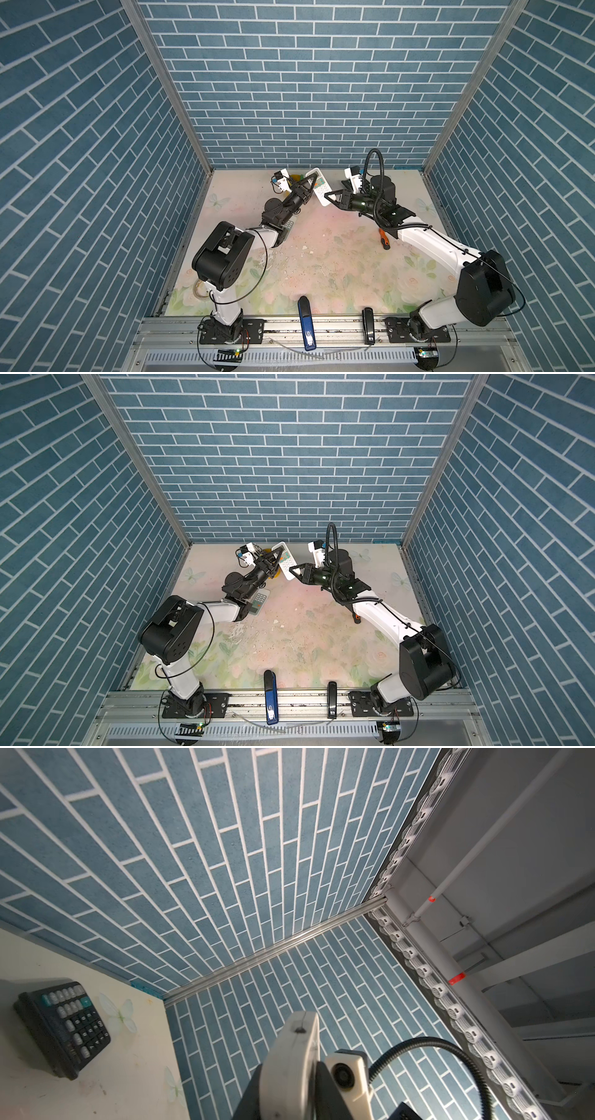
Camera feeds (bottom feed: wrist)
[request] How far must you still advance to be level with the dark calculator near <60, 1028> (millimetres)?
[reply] 161
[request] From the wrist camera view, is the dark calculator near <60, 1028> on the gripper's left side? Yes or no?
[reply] Yes.
